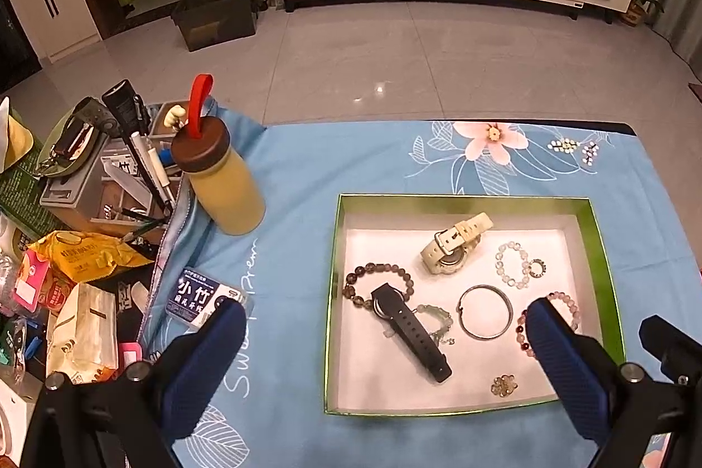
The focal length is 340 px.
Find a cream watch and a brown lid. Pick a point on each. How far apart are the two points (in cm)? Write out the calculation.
Cream watch: pixel (450, 244), depth ≈ 32.0 cm
Brown lid: pixel (193, 154), depth ≈ 27.8 cm
Difference in the image plane ≈ 25.3 cm
Depth difference = 32.0 - 27.8 = 4.2 cm
Straight-line distance = √(difference in the image plane² + depth difference²) = √(25.3² + 4.2²) = 25.6 cm
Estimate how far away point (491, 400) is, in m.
0.288
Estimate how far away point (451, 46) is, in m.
1.365
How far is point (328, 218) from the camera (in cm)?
40.1
